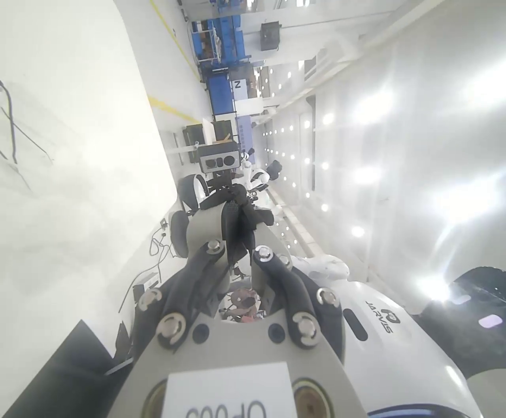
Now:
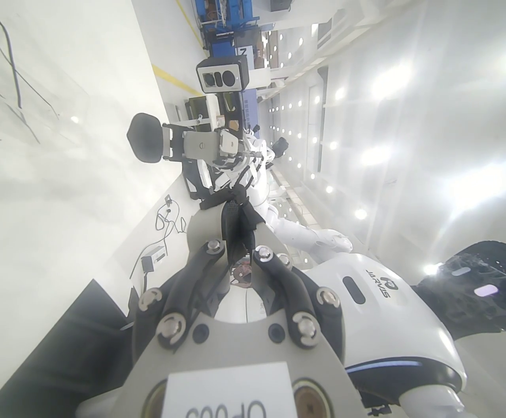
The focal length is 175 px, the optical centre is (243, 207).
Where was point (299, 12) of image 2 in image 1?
[286, 51]
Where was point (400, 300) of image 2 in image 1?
[403, 336]
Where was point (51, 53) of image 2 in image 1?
[51, 103]
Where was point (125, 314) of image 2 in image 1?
[112, 355]
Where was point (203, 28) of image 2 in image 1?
[200, 64]
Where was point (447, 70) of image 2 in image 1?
[423, 97]
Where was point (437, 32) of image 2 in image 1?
[410, 66]
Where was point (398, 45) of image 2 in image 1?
[377, 77]
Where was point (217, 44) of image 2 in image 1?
[213, 78]
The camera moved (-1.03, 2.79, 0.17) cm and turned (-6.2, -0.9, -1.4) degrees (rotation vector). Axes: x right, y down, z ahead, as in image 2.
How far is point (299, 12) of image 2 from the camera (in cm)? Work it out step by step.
In image 1: (286, 51)
Lens distortion: small
With the camera's turn undone = (286, 51) rotated by (6.2, 0.9, 1.4) degrees = (299, 14)
Parallax in y = 14 − 12 = 2 px, too small to triangulate
Depth by eye ≈ 479.0 cm
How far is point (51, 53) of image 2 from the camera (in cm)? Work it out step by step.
In image 1: (51, 103)
Lens distortion: small
With the camera's turn undone = (51, 103) rotated by (6.2, 0.9, 1.4) degrees = (46, 73)
Parallax in y = 73 − 53 = 20 px
Pixels from centre = 73 − 207 = -134 px
Depth = (focal length × move down − pixels from centre × move ahead) ÷ parallax = (175 × 2.79 − (-134) × 0.17) ÷ 20 = (488.25 − (-22.78)) ÷ 20 = 511.03 ÷ 20 = 25.6 cm
